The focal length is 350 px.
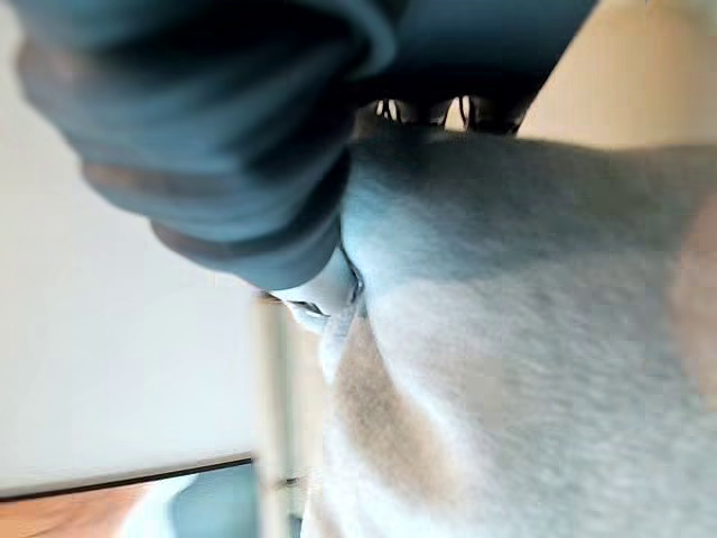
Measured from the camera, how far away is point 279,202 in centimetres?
6.5

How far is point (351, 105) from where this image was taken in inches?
2.71

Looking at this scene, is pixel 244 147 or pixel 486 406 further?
pixel 486 406

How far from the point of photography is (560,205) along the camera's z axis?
8.7 cm

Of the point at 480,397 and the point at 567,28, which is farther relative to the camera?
the point at 480,397

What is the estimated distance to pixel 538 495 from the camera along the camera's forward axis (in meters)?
0.082

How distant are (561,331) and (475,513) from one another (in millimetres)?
48

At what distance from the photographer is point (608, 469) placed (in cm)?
8.1

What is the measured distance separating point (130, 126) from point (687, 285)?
11.5 cm

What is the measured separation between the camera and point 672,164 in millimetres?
87

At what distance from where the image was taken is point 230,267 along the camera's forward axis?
0.078 meters

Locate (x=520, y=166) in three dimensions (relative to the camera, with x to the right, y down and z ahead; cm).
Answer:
(4.4, -3.0, 8.9)

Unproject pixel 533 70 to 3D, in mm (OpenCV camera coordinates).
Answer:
(37, -42, 70)

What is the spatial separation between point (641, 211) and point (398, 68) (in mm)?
68

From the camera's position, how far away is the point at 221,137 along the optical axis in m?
0.052

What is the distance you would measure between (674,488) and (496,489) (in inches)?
1.52

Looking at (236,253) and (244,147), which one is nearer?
(244,147)

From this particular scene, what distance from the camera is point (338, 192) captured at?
8.0 centimetres

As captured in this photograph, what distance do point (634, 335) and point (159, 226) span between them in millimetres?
108

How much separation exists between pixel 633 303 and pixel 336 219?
0.073m

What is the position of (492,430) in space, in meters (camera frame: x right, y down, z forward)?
(0.036, 0.035, 0.085)
